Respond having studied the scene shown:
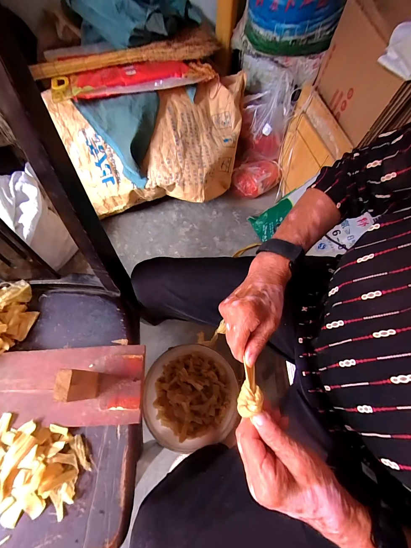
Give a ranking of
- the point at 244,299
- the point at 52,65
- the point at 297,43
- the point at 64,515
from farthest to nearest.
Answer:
the point at 297,43 → the point at 52,65 → the point at 64,515 → the point at 244,299

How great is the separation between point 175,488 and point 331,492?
22.2cm

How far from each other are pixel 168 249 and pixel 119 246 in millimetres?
209

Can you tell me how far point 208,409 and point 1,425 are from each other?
423 mm

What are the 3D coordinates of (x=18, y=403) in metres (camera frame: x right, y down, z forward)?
(-0.299, 0.208, 0.384)

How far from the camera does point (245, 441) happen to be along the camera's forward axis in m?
0.244

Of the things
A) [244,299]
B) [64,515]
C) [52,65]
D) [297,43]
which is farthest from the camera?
[297,43]

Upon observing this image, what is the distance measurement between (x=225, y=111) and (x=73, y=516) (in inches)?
46.38

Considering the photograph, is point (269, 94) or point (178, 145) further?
point (269, 94)

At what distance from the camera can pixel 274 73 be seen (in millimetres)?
994

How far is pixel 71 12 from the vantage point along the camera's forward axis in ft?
2.524

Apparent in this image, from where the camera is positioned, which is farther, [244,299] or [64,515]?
[64,515]

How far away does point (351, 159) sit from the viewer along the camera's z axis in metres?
0.336

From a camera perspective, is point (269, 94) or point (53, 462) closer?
point (53, 462)

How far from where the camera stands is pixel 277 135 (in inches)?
40.52

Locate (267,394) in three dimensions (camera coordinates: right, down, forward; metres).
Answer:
(0.199, 0.388, 0.773)

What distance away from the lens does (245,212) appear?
1.082 meters

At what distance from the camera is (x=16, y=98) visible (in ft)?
0.651

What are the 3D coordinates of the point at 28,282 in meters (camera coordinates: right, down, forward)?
(-0.345, 0.017, 0.466)

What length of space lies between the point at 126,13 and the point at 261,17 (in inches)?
19.08

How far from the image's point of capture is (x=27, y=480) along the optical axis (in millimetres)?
332

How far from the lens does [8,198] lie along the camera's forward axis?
2.525 ft

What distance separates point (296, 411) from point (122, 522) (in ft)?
0.969
